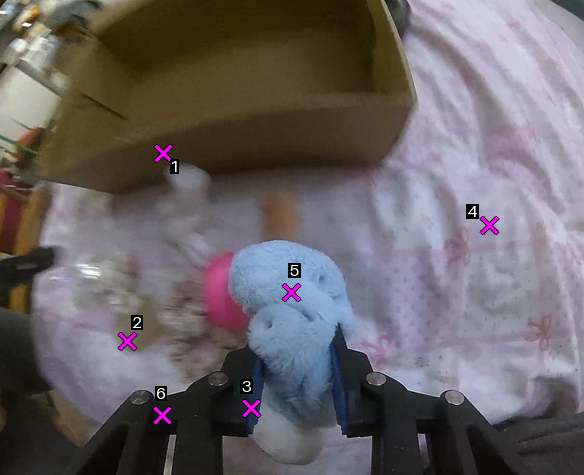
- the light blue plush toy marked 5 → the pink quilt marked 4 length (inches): 6
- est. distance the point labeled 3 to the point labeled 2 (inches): 6
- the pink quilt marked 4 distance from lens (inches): 5
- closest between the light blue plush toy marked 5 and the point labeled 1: light blue plush toy marked 5
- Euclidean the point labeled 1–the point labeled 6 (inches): 6
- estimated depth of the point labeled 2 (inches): 7
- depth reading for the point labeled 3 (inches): 3
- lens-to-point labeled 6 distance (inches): 2
